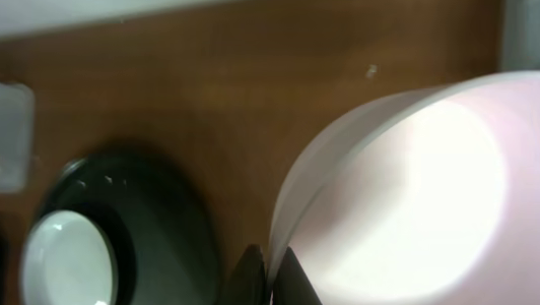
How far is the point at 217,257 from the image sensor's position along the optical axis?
39.9 centimetres

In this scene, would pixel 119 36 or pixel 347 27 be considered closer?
pixel 347 27

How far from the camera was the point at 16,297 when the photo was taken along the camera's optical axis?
54.2cm

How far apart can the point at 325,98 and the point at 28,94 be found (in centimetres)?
55.1

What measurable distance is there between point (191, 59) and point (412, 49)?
0.917 ft

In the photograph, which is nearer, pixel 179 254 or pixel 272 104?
pixel 272 104

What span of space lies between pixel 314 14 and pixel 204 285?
348 mm

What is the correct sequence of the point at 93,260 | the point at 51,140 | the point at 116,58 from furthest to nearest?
the point at 51,140 > the point at 116,58 > the point at 93,260

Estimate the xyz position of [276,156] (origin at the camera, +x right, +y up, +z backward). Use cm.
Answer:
(0.8, -0.4, -38.4)

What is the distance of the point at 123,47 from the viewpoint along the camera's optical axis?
0.505 metres

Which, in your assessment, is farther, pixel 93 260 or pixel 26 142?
pixel 26 142

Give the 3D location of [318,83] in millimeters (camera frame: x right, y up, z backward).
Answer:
(55, 78, -372)

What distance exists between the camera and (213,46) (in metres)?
0.435

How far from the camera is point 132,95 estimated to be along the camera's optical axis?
1.593 feet

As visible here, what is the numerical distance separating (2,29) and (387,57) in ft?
2.316

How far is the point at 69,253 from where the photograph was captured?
0.496 metres

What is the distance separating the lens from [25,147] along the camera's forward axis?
57.0 cm

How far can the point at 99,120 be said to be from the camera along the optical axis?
1.666 ft

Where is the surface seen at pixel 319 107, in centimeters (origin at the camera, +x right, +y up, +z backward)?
(5.5, 5.1, -36.9)

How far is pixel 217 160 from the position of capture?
415 mm

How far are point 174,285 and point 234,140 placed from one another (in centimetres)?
19.9

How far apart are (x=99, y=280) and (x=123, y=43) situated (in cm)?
35.5

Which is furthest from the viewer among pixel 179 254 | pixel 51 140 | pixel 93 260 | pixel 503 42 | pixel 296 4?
pixel 51 140
